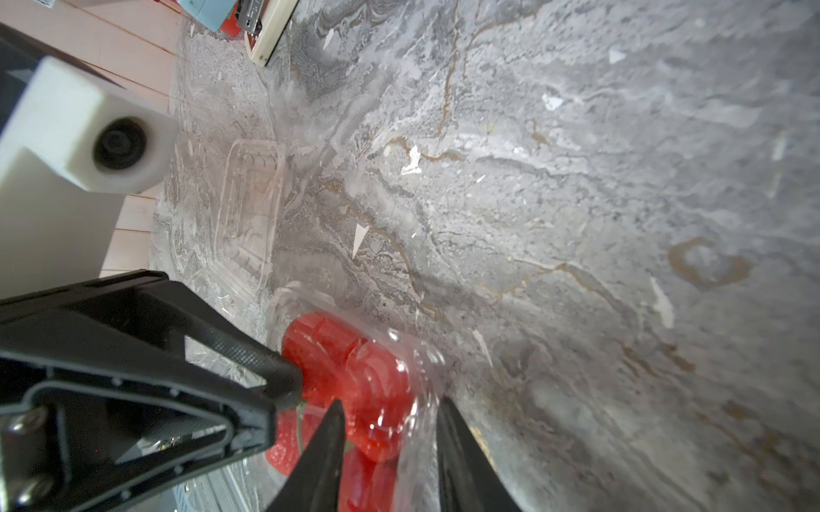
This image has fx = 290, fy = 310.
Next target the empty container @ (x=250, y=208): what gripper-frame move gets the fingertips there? 0.130 m to the left, 0.007 m up, 0.183 m forward
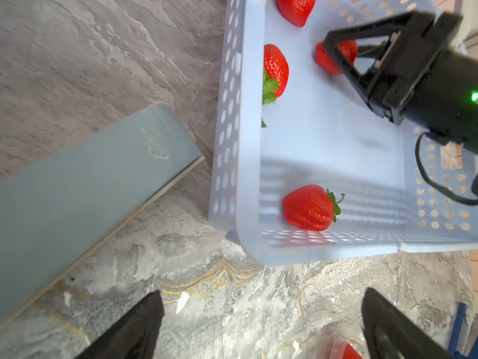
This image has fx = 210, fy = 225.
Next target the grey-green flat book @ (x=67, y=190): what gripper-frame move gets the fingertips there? 0.071 m to the left, 0.051 m up, 0.004 m forward
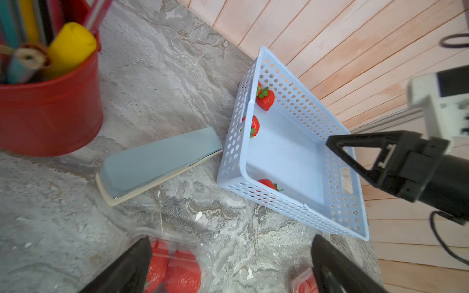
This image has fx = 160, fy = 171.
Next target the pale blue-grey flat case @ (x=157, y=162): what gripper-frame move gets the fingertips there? 0.071 m to the left, 0.005 m up, 0.076 m forward
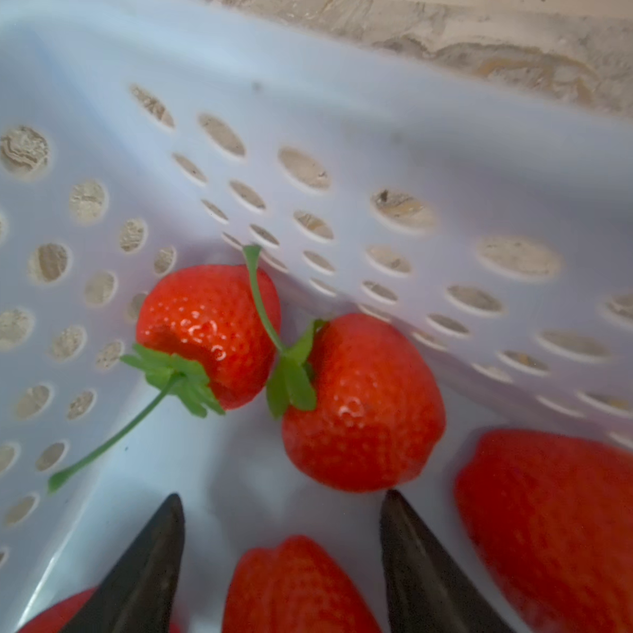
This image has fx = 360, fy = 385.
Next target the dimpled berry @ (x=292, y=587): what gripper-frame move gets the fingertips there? 0.001 m to the right, 0.001 m down, 0.016 m back
